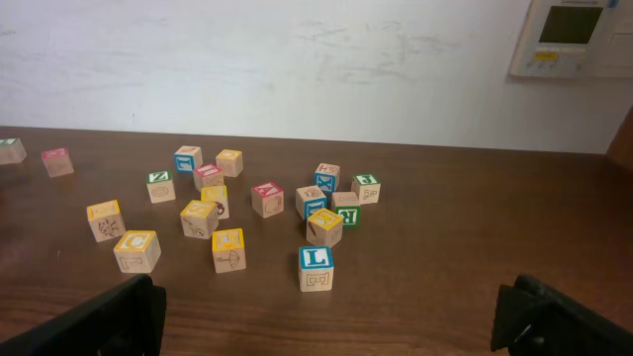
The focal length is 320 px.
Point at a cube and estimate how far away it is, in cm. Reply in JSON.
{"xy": [315, 255], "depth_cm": 31.0}
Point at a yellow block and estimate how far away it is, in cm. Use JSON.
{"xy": [227, 240], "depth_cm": 32.4}
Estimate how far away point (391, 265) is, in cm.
34.5
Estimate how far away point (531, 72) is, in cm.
55.8
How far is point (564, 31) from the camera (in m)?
0.523
